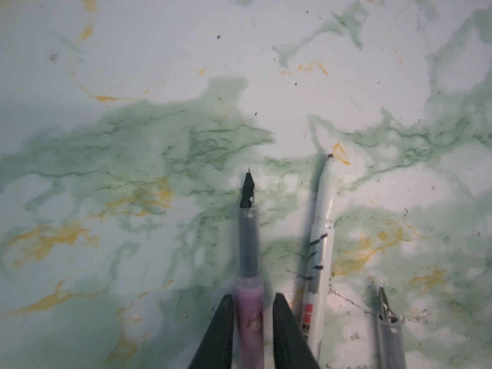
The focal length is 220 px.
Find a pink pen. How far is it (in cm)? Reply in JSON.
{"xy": [250, 289], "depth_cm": 9.2}
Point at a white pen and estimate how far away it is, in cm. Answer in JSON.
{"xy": [321, 236], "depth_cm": 9.6}
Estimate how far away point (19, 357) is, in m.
0.084
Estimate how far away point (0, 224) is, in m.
0.082
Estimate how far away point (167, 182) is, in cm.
9.2
